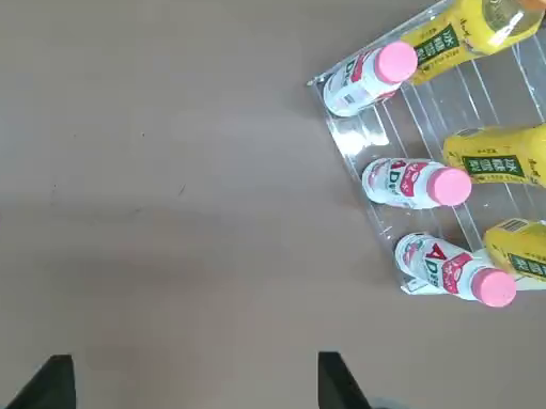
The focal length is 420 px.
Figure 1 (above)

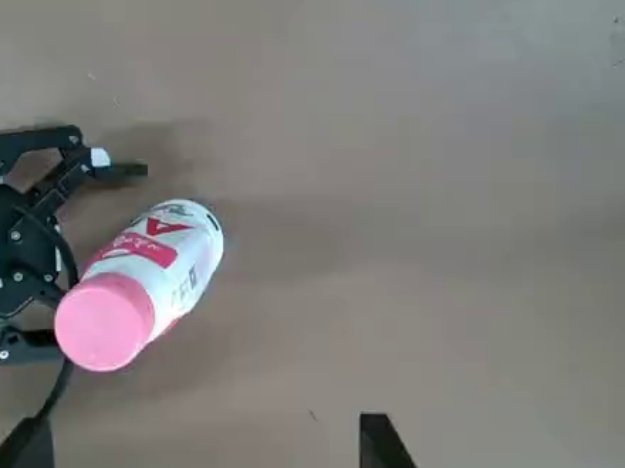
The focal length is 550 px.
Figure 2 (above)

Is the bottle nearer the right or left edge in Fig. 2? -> left
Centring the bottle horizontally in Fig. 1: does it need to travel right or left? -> left
